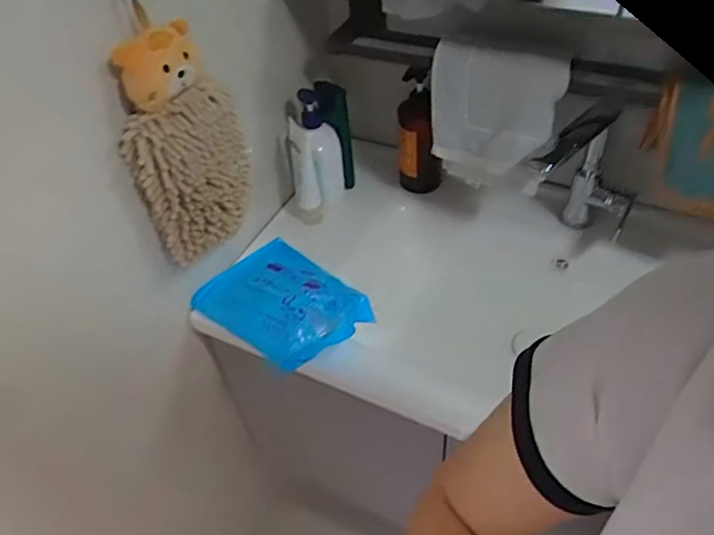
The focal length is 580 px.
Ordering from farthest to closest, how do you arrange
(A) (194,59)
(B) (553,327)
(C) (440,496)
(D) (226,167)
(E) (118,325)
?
1. (E) (118,325)
2. (B) (553,327)
3. (D) (226,167)
4. (A) (194,59)
5. (C) (440,496)

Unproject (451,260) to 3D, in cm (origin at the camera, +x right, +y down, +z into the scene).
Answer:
(16.7, -1.2, 102.7)

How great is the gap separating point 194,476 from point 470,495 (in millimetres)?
1091

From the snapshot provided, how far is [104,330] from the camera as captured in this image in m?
1.18

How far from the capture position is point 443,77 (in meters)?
0.81

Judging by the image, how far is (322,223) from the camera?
3.289 feet

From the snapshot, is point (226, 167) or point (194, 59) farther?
point (226, 167)

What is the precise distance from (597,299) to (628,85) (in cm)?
32.8

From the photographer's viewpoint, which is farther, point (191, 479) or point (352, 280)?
point (191, 479)

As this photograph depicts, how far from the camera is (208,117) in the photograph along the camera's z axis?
68.3cm

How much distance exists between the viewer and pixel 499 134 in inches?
31.57

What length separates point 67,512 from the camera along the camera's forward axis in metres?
1.23

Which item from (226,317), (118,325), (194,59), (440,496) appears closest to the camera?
(440,496)

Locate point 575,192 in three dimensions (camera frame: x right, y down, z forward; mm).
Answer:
(347, -119, 918)

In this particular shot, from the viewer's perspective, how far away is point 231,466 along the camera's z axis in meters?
1.34

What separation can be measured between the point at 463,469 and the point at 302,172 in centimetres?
63.1

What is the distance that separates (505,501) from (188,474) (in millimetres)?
1102

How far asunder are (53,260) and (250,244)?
380 millimetres

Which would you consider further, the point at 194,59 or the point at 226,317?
the point at 226,317

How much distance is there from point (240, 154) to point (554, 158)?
416 millimetres

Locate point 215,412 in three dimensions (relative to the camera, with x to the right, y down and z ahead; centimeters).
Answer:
(-31.7, 32.7, 130.0)

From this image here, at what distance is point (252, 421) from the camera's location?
1322 mm

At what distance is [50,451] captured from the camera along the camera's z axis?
1207mm
